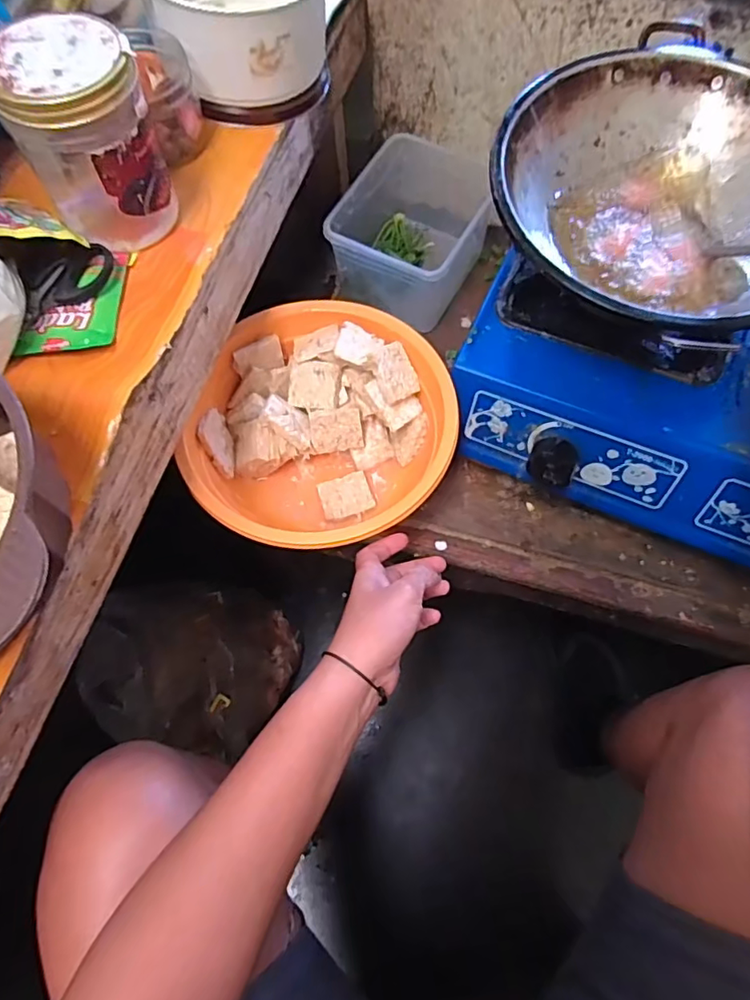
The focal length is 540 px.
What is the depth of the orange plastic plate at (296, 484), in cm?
56.4
